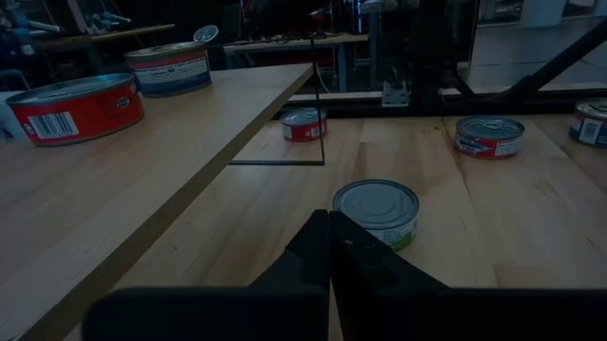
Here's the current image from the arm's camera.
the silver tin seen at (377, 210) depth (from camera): 0.299 metres.
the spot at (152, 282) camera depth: 0.286 metres.
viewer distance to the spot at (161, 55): 0.304 metres.
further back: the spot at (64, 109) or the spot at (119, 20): The spot at (119, 20).
